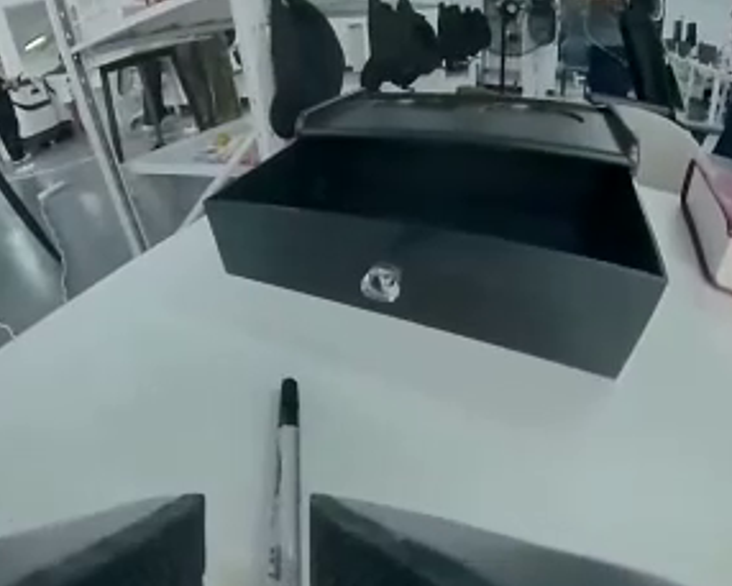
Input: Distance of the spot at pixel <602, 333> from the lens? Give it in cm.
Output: roughly 16.4 cm
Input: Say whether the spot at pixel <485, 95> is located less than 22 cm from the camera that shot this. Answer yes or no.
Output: no
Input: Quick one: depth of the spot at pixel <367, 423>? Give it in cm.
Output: roughly 15.9 cm
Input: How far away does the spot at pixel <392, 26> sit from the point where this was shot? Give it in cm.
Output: roughly 87.6 cm
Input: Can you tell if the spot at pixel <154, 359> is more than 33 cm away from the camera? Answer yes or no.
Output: no
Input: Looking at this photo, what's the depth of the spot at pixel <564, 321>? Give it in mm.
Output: roughly 169 mm
